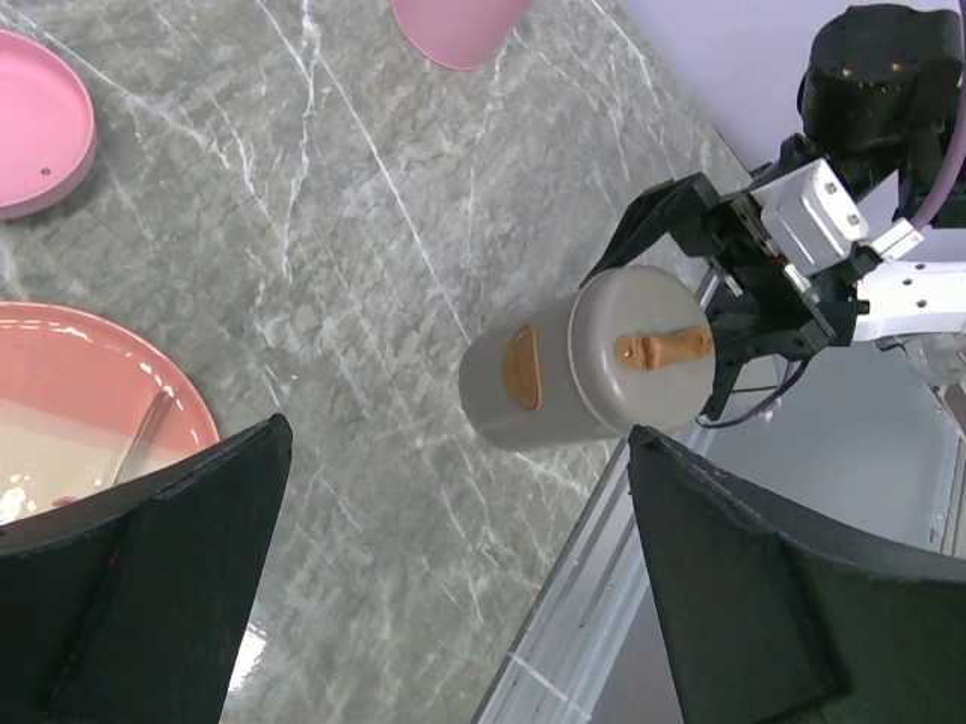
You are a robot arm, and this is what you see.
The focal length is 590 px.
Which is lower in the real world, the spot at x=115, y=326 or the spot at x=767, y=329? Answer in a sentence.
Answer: It's the spot at x=115, y=326.
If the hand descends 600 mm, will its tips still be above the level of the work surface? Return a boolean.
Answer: False
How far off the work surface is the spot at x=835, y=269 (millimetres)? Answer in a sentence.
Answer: It's 259 mm up.
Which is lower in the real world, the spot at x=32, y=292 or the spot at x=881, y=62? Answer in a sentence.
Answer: The spot at x=32, y=292 is lower.
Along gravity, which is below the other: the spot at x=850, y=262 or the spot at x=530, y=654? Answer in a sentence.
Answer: The spot at x=530, y=654 is lower.
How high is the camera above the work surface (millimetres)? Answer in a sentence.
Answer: It's 406 mm up.
